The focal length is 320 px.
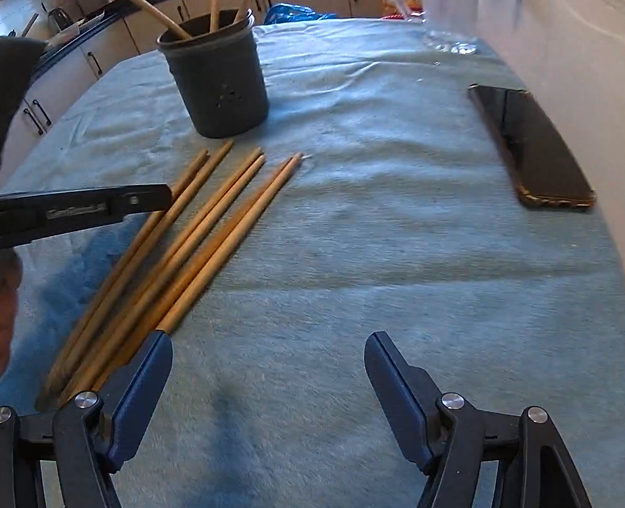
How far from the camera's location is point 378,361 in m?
0.106

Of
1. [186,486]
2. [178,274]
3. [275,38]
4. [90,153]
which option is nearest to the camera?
[186,486]

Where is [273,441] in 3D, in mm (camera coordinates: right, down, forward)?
(-15, 87, 129)

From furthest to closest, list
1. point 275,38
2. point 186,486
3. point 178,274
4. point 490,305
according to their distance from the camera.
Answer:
point 275,38 → point 178,274 → point 490,305 → point 186,486

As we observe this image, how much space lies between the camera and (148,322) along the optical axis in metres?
0.167

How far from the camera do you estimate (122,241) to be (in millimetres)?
207

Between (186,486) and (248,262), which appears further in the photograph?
(248,262)

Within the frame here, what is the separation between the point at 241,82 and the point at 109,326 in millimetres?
208

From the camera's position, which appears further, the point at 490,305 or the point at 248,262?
the point at 248,262

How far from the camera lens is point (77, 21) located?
1.070 meters

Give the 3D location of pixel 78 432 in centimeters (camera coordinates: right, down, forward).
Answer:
(-5.4, 4.4, 5.3)

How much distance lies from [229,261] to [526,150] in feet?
0.807

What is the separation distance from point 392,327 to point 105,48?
162.0 cm

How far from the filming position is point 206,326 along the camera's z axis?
0.165 metres

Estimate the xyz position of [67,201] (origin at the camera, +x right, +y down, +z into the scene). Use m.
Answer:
(-0.104, -0.023, 0.107)

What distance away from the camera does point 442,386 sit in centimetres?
13.5

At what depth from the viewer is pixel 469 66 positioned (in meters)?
0.307

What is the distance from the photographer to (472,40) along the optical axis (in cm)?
32.5

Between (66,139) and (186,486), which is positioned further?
(66,139)

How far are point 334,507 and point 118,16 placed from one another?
183.0cm

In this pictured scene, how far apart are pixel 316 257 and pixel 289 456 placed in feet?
0.354

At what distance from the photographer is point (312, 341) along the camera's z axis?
15.6 cm

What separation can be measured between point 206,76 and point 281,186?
107mm
